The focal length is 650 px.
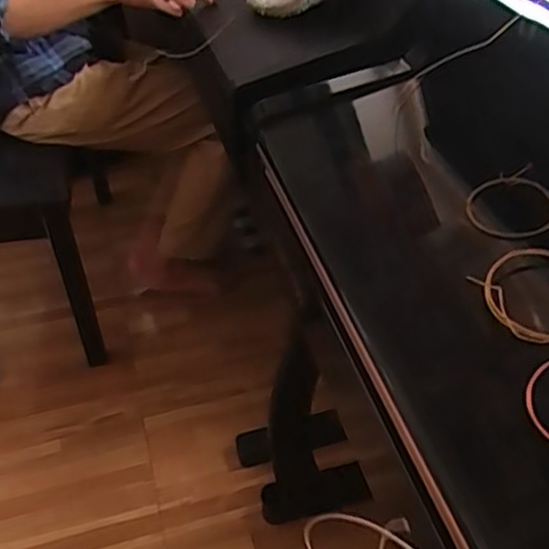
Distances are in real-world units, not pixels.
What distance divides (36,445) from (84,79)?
745 mm

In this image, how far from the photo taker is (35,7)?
112.9 cm

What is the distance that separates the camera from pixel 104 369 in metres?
1.464

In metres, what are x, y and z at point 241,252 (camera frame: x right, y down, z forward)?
(-0.089, -0.057, 1.728)

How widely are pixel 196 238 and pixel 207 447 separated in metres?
0.502

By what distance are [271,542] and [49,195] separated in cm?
73.6

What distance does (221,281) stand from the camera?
1716 millimetres

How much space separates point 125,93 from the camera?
1.323 meters

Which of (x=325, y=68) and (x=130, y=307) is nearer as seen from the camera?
(x=325, y=68)

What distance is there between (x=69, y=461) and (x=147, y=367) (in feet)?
0.910

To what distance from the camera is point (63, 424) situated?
1346 millimetres

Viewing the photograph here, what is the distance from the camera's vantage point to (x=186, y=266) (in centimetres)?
165.6

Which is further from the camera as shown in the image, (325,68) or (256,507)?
(256,507)

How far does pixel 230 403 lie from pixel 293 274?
0.379 meters

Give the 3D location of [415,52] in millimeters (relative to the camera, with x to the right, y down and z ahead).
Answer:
(147, -231, 684)

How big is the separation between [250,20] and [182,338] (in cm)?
80.5

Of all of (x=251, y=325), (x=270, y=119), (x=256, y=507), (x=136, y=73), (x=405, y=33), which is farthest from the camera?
(x=251, y=325)

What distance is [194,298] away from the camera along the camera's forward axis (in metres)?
1.665

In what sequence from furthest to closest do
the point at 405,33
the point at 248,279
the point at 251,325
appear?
the point at 248,279 > the point at 251,325 > the point at 405,33

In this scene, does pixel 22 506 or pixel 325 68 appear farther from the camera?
pixel 22 506

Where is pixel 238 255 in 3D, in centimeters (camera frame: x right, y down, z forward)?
(-9.6, -5.0, 172.5)

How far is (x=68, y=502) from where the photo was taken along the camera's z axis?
3.946 ft

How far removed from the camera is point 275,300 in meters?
1.577
